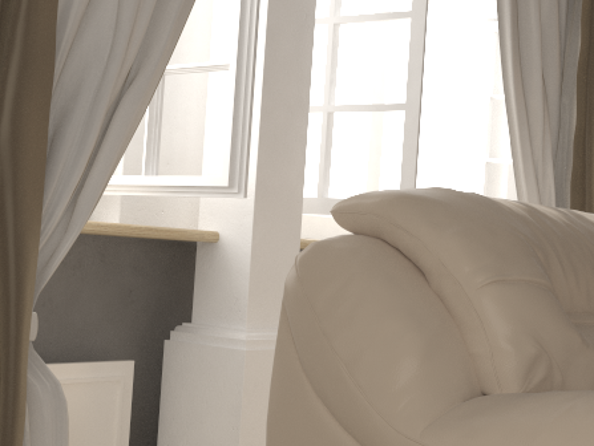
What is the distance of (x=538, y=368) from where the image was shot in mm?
1972

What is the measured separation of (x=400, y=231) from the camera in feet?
6.90

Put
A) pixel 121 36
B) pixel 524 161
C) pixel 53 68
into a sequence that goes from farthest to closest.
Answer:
1. pixel 524 161
2. pixel 121 36
3. pixel 53 68

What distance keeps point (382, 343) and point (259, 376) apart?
1224mm

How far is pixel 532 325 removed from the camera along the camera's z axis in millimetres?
1973

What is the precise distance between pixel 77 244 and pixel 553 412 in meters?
1.75

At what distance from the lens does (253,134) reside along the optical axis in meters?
3.20

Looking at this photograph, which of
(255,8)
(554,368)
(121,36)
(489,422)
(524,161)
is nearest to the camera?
(489,422)

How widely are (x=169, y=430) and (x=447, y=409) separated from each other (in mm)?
1502

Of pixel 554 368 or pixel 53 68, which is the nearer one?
pixel 554 368

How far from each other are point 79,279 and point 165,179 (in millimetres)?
420

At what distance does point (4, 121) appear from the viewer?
2079mm

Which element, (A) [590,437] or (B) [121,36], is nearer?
(A) [590,437]

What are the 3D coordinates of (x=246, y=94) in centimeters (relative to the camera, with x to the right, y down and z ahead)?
(-12, -30, 284)

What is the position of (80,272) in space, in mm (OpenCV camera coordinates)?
(-569, 133, 3215)

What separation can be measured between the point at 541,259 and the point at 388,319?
14.1 inches

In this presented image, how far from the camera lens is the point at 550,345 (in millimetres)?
1991

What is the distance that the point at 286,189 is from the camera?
10.8ft

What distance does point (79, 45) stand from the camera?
7.66ft

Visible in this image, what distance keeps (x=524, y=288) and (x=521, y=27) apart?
1750 mm

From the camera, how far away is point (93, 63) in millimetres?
2322

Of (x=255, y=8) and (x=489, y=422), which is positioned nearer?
(x=489, y=422)

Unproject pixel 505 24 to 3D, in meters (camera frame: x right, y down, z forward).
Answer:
(0.62, -0.59, 3.48)
